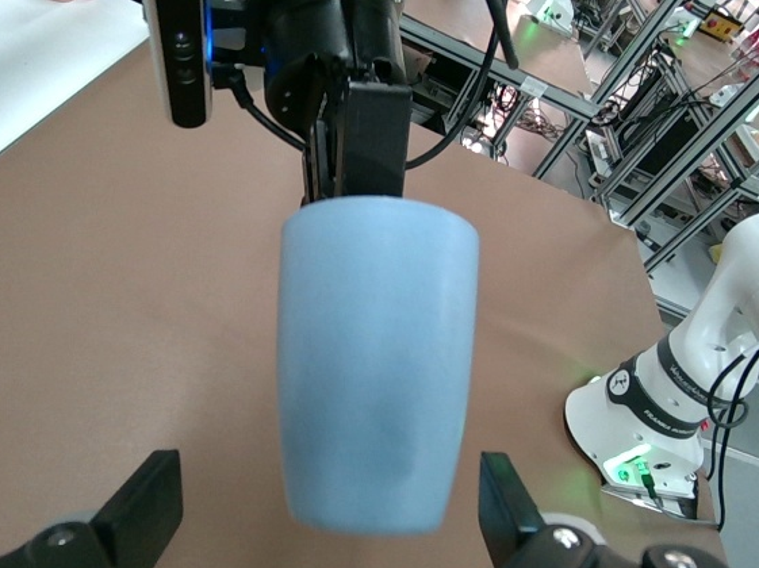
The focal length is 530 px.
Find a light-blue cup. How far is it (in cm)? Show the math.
Location: (378, 269)
Edges: (366, 533), (382, 197)
Apparent size = sqrt((382 - 366)^2 + (533 - 197)^2) = 336 px
Physical size ≈ 14.9 cm
Distance = focal length * physical size / apparent size = 530 * 14.9 / 336 = 23.5 cm
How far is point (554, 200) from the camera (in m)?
1.236
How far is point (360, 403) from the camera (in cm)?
22.8
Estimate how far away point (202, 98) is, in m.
0.291
